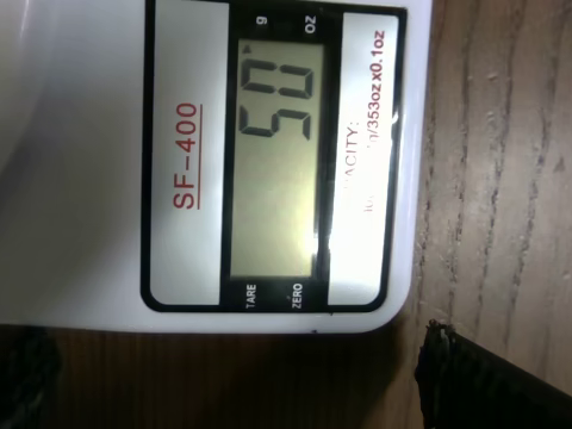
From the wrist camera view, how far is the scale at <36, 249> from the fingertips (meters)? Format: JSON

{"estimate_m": 0.053}

